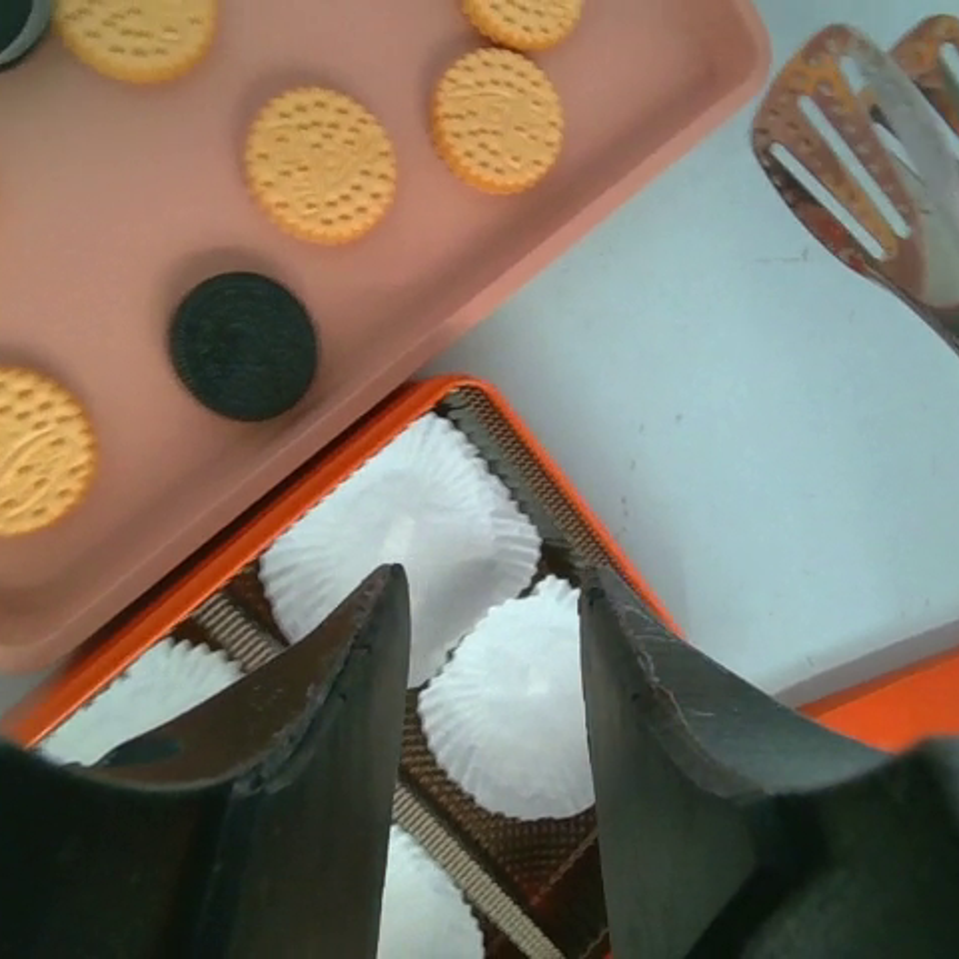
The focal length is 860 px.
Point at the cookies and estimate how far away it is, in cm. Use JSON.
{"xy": [322, 164], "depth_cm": 27.3}
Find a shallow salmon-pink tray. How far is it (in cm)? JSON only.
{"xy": [110, 240], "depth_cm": 26.0}
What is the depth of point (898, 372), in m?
0.406
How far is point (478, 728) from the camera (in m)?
0.328
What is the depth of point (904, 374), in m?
0.408
